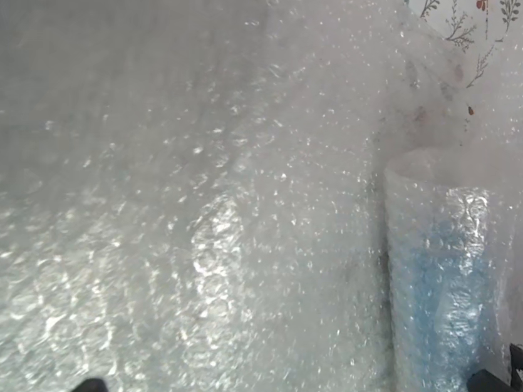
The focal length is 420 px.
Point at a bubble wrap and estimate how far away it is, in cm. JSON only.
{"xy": [447, 218], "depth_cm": 21.6}
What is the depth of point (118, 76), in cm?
16.3
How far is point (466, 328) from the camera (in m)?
0.228
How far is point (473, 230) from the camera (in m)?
0.215
